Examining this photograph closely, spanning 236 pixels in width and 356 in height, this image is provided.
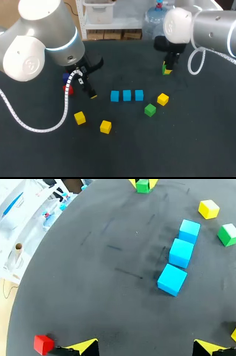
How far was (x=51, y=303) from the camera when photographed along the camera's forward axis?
0.782 ft

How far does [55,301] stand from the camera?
0.780 feet

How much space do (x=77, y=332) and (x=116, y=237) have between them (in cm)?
18.8

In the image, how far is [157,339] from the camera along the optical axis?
154 millimetres

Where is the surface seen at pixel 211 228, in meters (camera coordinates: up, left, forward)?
(0.086, -0.173, 0.201)

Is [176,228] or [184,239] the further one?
[176,228]

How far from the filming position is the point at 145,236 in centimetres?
23.2

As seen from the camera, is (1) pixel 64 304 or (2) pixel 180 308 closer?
(2) pixel 180 308

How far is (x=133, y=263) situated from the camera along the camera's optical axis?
21.5 centimetres

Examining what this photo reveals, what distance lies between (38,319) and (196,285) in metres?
0.317

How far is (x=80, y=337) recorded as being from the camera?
19.0 centimetres

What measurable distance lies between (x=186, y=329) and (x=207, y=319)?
3.6 cm

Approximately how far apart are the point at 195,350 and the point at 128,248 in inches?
7.50

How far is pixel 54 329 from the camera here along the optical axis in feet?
0.701

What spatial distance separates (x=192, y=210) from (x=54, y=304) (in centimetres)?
34.6

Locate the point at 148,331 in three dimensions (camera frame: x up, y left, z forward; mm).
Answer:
(-88, -41, 163)

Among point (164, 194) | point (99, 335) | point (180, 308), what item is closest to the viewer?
point (180, 308)

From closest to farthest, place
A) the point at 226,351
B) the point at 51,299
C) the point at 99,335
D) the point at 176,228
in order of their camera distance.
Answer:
the point at 226,351 < the point at 99,335 < the point at 176,228 < the point at 51,299

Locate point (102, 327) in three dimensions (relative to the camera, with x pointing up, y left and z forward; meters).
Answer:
(-0.090, 0.026, 0.186)

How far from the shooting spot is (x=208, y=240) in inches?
7.58

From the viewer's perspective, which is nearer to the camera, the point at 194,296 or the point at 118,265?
the point at 194,296

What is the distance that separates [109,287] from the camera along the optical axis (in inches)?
8.27
